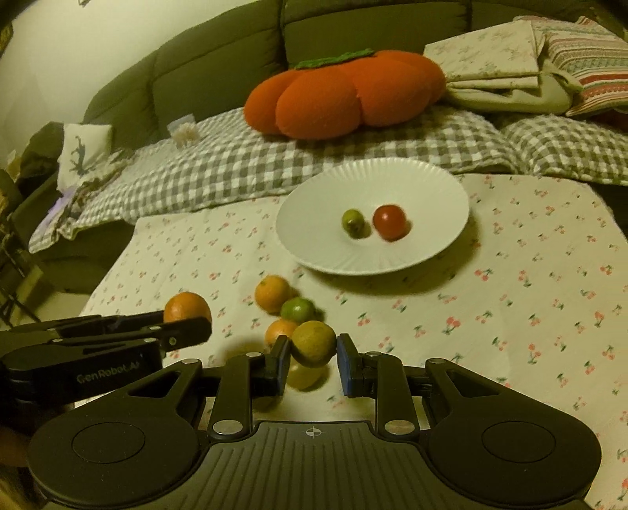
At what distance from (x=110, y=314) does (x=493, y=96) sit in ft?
2.42

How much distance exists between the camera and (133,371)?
0.375 feet

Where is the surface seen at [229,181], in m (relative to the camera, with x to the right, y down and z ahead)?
(-0.140, -0.146, 0.449)

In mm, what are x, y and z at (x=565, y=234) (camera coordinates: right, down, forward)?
(280, -41, 237)

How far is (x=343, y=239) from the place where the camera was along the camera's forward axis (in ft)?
1.05

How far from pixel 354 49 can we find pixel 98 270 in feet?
3.39

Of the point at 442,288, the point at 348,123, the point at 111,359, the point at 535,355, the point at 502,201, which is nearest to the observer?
the point at 111,359

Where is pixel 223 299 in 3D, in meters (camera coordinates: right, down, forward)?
(-0.101, 0.031, 0.312)

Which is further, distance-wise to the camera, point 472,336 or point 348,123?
point 348,123

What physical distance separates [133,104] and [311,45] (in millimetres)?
766

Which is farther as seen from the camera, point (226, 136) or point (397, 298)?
point (226, 136)

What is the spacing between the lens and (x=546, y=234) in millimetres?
249

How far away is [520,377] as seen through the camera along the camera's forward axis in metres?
0.17

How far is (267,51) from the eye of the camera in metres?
0.73

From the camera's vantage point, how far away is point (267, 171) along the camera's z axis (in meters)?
0.43

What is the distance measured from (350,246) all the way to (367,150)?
17.7 cm

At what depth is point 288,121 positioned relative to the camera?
1.234ft

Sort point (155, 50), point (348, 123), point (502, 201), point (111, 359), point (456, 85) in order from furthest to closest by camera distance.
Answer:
1. point (155, 50)
2. point (456, 85)
3. point (348, 123)
4. point (502, 201)
5. point (111, 359)

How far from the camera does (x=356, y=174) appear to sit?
370 mm

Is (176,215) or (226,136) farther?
(226,136)

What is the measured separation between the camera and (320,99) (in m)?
0.35

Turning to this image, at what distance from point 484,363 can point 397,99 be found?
13.41 inches

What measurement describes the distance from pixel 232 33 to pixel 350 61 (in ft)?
2.19
